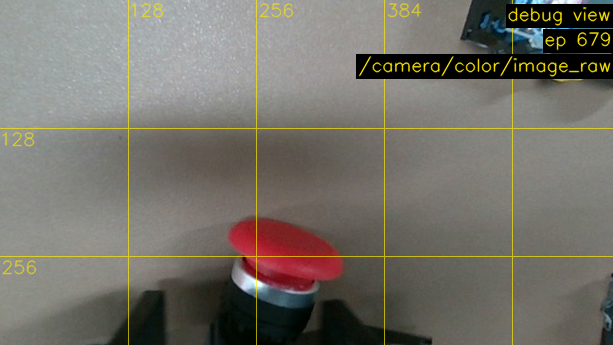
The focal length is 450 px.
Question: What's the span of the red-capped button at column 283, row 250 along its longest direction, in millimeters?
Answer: about 41 millimetres

